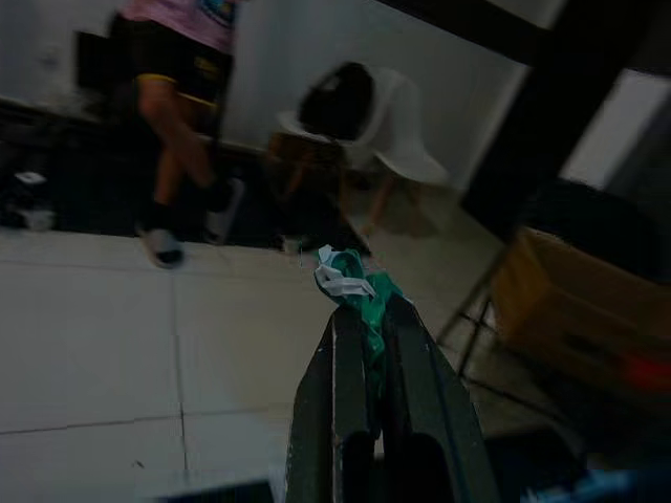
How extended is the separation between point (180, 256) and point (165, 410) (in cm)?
58.5

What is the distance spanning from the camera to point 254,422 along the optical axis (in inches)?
38.81

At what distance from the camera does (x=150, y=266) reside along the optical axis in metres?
1.324

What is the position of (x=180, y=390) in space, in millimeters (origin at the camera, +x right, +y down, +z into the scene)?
(-361, 333, 994)

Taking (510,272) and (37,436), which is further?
(510,272)

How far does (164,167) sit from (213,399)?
0.773m

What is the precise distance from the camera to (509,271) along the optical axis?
3.446 feet

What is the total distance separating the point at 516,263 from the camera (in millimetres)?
1029

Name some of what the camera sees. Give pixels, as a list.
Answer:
- green-and-white wrapper [351, 280]

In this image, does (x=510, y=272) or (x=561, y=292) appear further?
(x=510, y=272)

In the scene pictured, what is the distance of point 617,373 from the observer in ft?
2.878

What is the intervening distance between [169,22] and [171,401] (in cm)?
100.9

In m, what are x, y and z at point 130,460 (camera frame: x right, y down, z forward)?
(-0.403, 0.419, 0.838)

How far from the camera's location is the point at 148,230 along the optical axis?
4.641 feet

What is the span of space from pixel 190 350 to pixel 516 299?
31.67 inches

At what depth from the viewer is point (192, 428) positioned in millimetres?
930

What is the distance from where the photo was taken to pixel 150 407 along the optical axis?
93.7 centimetres
